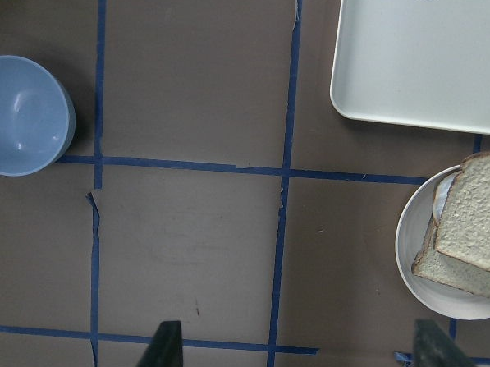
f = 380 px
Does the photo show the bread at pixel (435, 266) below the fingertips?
No
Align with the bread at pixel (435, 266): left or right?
Right
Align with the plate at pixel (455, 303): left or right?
Right
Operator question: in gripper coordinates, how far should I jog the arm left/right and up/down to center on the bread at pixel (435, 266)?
202 mm right and 71 mm down
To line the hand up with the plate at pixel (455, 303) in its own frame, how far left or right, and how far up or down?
231 mm right and 121 mm down
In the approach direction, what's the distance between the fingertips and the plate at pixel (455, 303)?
321 mm
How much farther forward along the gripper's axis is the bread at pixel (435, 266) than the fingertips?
319 mm
